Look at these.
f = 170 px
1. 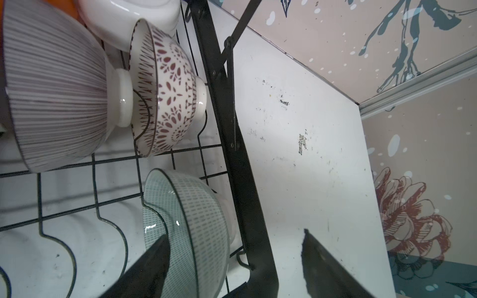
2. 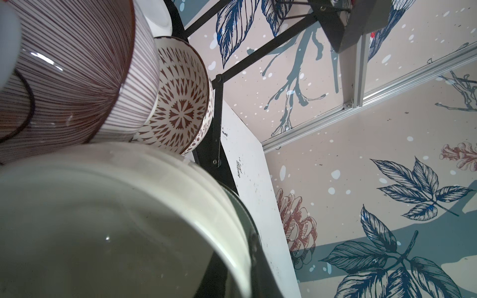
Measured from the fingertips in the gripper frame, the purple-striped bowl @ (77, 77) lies 11.3 centimetres to the left, 7.5 centimetres up and 6.8 centimetres forward.
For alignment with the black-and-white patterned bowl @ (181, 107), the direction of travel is left.
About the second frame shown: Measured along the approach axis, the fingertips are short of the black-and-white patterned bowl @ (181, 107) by 13.3 centimetres.
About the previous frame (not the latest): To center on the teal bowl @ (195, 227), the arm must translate left.
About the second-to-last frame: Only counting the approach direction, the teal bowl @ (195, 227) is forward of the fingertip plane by 0.9 centimetres.
